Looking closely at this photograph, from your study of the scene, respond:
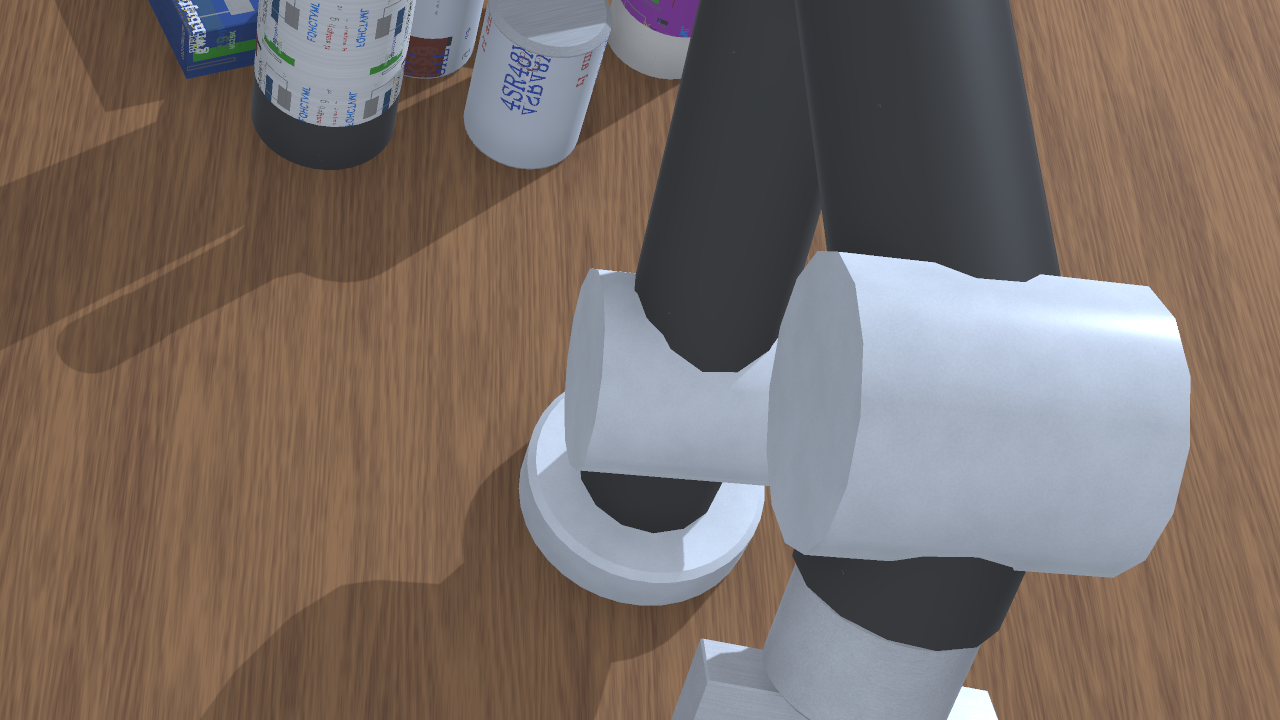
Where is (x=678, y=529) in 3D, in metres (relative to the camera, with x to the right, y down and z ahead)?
(0.021, 0.091, 0.955)

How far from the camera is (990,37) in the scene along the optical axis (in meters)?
0.626

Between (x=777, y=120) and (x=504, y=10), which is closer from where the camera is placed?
(x=777, y=120)

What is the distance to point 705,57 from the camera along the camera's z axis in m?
0.777

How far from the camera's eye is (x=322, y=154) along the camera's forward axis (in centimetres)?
107.0

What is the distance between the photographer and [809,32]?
65.0cm

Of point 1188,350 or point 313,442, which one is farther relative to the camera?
point 1188,350

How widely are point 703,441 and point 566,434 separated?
90mm

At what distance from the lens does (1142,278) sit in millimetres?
1186

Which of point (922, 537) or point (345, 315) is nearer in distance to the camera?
point (922, 537)

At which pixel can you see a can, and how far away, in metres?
[535, 78], 1.046 metres

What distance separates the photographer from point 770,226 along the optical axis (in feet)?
2.645

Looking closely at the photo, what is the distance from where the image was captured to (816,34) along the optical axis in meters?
0.646

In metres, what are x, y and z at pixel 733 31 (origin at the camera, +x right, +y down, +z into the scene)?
(0.040, -0.140, 0.761)

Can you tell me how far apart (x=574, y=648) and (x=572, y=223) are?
286mm

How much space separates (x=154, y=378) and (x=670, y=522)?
0.293 meters

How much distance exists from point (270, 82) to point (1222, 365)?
24.72 inches

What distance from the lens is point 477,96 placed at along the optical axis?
3.566ft
